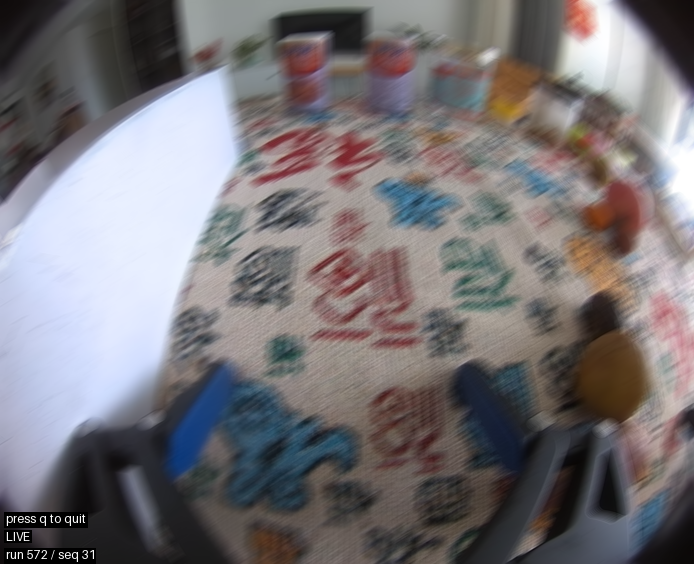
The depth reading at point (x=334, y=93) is 80 inches.
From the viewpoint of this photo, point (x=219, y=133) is 7 inches away.
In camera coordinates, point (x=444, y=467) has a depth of 3 inches.
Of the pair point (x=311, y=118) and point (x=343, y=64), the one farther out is point (x=343, y=64).
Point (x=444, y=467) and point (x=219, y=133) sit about 10 inches from each other.
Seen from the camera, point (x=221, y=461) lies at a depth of 3 inches.
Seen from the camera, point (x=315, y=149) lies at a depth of 9 inches.
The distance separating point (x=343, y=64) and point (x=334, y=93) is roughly 12 inches.
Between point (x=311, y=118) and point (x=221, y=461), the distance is 14 inches.
